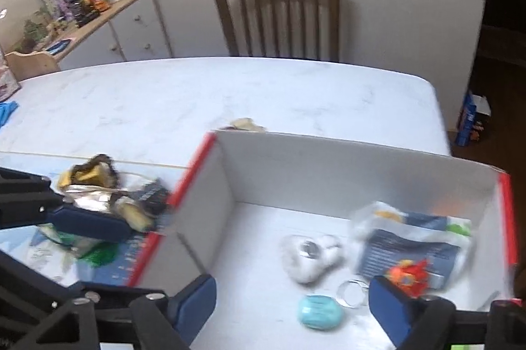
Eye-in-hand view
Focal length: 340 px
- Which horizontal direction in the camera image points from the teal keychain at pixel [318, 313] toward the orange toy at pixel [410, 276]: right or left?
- right
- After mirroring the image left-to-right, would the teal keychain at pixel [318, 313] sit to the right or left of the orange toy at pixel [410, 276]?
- right
